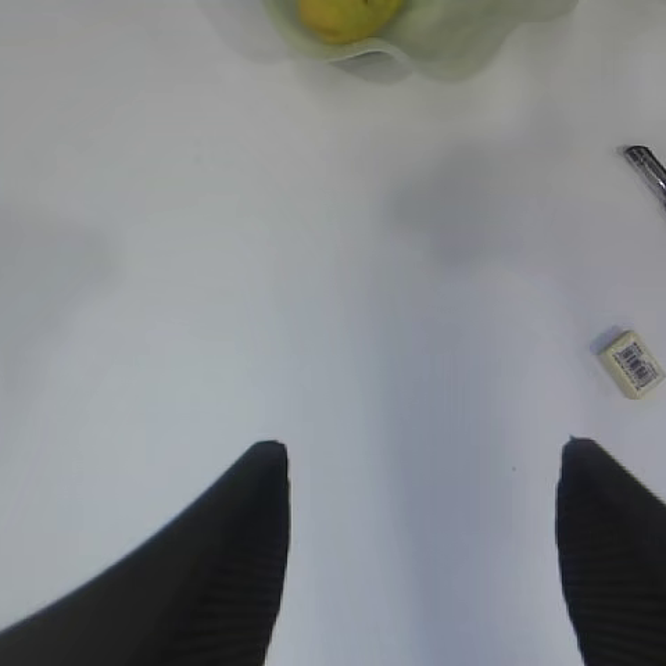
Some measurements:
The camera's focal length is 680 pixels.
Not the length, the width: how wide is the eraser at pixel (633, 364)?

3 cm

